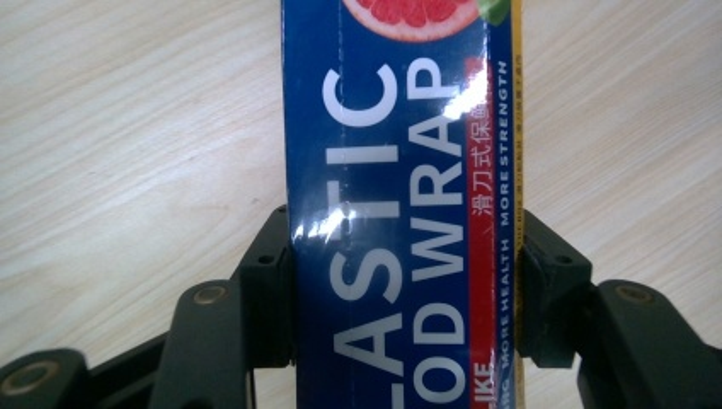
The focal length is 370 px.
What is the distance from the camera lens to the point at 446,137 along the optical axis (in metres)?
0.07

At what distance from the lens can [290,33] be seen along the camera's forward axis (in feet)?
0.26

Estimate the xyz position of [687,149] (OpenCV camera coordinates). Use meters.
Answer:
(0.192, -0.033, 0.217)

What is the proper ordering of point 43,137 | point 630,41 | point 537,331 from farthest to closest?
point 630,41 > point 43,137 > point 537,331

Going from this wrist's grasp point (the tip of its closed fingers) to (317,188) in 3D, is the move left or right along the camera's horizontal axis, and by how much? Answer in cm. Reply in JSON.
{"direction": "left", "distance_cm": 1.9}

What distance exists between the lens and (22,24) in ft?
0.53

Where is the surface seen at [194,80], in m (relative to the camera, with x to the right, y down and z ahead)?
(-0.079, -0.059, 0.174)

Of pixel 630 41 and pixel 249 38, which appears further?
pixel 630 41

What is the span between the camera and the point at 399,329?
77 millimetres

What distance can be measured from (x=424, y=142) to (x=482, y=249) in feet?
0.08

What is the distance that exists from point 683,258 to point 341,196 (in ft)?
0.83

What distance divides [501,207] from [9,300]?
8.80 inches

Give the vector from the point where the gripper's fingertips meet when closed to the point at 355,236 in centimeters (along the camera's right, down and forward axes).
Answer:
(-1.1, -0.1, -3.6)

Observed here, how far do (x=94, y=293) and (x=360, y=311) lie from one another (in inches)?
6.54

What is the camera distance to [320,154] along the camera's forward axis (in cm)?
7.8

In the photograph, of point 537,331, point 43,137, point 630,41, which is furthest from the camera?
point 630,41

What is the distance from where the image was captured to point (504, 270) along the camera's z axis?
7.6 cm

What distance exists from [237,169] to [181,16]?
7.4cm

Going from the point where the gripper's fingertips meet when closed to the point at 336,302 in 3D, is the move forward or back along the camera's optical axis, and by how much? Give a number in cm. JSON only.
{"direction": "back", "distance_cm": 3.5}

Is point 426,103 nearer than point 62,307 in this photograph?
Yes

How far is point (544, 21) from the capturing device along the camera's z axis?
195 millimetres

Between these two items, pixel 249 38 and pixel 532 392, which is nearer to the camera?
pixel 249 38

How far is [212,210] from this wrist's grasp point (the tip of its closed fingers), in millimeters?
108

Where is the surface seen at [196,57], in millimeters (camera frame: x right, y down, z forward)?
(-77, -69, 173)

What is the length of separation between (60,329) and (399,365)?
18.7 centimetres

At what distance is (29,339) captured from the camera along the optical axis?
0.582ft

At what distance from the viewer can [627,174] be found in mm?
213
